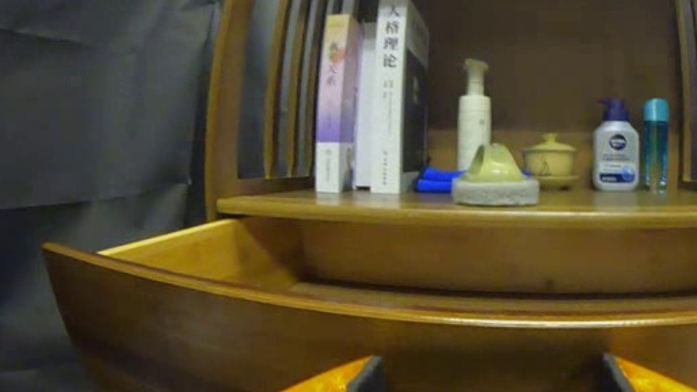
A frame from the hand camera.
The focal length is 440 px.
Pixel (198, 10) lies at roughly 99.4 cm from the camera.
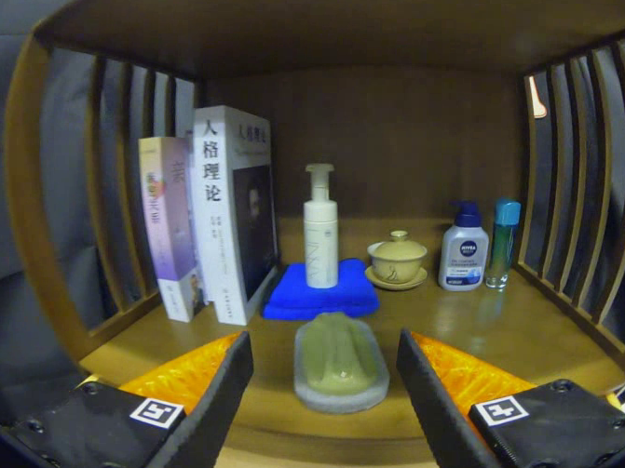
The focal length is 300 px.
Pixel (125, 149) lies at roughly 29.5 cm from the camera.
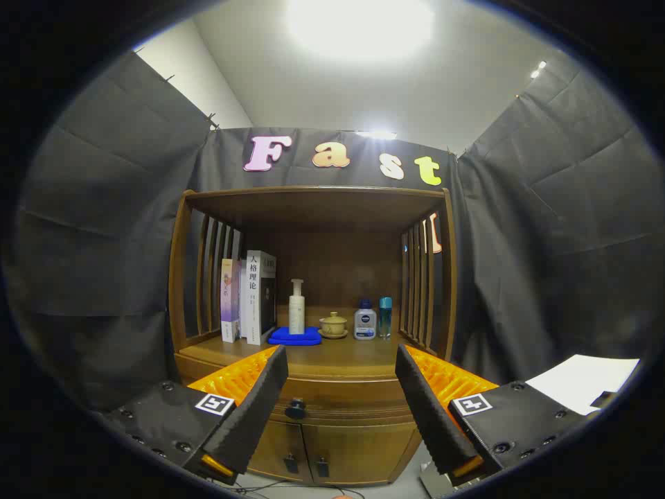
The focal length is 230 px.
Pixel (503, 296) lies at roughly 81.3 cm from the camera.
